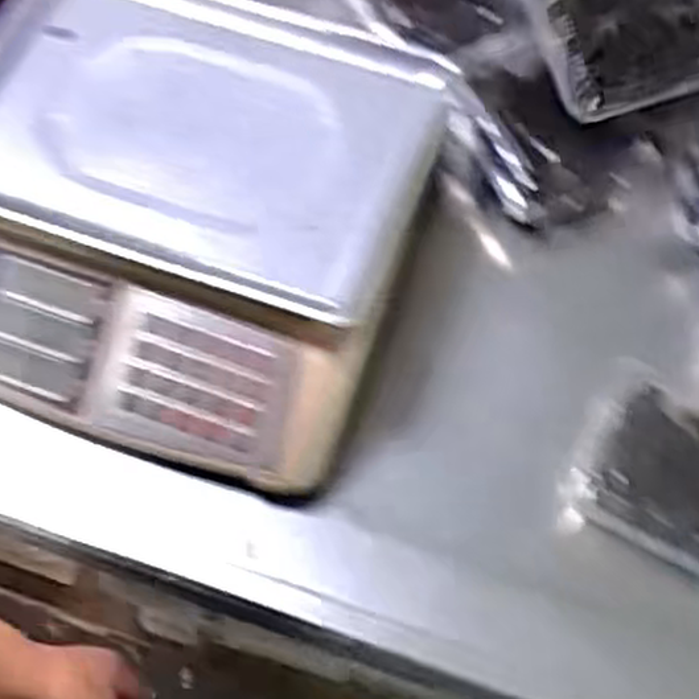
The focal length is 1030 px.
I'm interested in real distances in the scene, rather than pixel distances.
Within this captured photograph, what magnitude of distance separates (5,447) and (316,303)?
26.1 cm

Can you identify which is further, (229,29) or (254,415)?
(229,29)

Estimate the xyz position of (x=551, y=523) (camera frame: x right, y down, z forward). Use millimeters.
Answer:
(152, 131, 766)

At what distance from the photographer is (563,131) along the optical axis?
882mm

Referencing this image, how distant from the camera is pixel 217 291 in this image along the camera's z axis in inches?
28.15

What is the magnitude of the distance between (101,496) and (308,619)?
0.175 meters

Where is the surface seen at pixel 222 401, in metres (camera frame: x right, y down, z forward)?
(-0.090, 0.037, 0.730)

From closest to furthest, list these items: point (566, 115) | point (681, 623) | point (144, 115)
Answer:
point (681, 623)
point (144, 115)
point (566, 115)

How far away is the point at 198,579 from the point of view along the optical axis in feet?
2.287

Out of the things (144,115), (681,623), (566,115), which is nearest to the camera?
(681,623)

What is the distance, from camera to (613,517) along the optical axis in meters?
0.718

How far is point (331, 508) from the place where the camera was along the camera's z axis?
749 mm

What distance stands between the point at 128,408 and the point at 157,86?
247 mm

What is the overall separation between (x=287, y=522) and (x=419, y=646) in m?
0.136

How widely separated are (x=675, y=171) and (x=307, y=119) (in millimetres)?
323

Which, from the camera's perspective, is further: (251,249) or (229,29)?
(229,29)

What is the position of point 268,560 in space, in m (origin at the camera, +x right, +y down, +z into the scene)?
(-0.057, 0.149, 0.718)

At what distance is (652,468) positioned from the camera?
29.43 inches

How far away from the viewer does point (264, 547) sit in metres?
0.723

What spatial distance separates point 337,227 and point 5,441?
29.4 centimetres

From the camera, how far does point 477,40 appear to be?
2.907 ft

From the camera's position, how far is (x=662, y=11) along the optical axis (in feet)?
2.670
